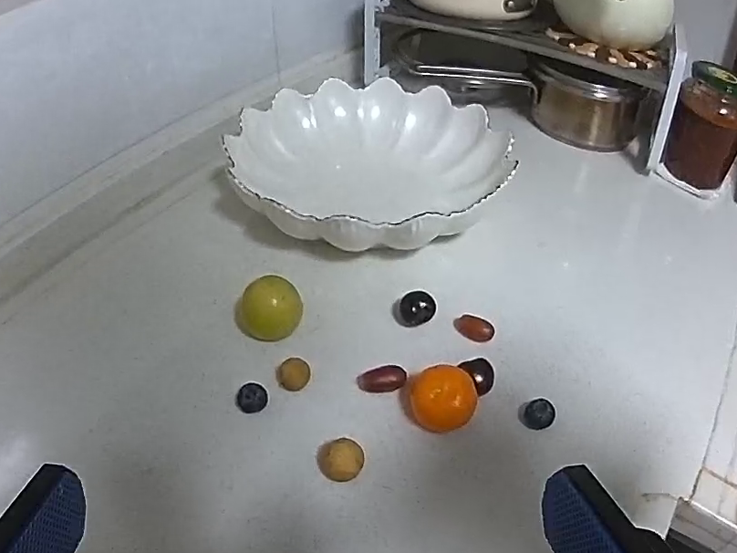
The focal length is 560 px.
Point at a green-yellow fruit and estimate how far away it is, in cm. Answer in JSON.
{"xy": [272, 309], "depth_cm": 41.1}
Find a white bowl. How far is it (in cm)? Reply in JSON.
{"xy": [378, 165], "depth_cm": 59.1}
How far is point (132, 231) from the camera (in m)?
0.542
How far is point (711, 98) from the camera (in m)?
0.486
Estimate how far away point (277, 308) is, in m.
0.411
